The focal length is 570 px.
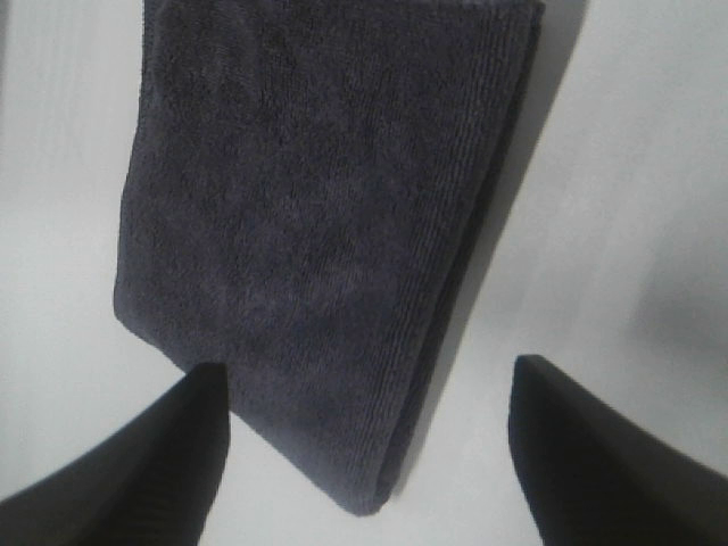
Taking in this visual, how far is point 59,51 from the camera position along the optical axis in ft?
0.887

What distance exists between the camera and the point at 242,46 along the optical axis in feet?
0.604

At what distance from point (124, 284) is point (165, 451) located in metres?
0.174

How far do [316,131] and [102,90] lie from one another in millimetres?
135

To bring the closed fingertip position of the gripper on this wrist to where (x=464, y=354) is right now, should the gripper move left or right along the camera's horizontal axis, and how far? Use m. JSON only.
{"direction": "right", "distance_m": 0.027}

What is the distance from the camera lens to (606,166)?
13.1cm

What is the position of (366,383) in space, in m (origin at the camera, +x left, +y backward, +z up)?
(-0.001, -0.165, -0.038)

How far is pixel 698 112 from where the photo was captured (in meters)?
0.119

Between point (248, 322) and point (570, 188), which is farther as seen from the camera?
point (248, 322)

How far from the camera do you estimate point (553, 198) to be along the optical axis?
13.8cm

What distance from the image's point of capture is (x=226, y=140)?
196 mm

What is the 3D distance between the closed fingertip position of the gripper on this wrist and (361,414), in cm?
5.0

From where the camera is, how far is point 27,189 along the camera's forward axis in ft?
1.009

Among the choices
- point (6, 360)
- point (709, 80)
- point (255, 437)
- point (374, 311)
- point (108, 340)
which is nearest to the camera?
point (709, 80)

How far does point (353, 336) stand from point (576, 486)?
86 millimetres

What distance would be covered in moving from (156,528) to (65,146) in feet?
0.804

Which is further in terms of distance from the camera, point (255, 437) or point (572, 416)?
point (255, 437)

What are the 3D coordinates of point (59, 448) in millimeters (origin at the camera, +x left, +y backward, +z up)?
(170, -322, -109)

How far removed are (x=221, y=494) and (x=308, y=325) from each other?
10.0 centimetres

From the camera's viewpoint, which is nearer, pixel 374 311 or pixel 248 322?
pixel 374 311

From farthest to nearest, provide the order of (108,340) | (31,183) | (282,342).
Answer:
(31,183), (108,340), (282,342)

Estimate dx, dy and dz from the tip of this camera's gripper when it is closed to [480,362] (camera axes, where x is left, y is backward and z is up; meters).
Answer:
(-0.031, -0.033, 0.002)

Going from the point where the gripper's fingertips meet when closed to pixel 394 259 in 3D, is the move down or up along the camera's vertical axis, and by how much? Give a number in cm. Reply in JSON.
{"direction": "up", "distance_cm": 3.0}

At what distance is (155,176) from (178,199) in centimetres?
1.4

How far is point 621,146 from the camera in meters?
0.128

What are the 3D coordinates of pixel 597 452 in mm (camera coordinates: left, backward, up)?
(-34, -83, -29)

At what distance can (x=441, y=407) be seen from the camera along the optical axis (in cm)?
16.3
